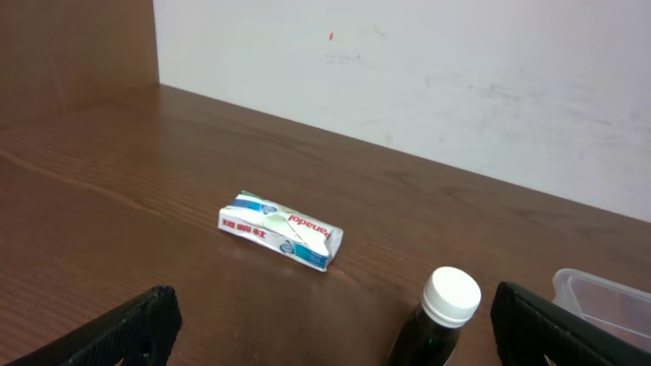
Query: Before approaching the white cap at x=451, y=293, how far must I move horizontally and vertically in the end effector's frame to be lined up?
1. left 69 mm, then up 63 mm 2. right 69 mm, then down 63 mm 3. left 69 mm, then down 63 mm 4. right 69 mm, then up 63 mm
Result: 2.
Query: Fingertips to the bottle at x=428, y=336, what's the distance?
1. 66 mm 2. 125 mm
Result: 2.
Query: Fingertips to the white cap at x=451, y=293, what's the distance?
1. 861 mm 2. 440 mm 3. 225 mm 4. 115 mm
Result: 4.
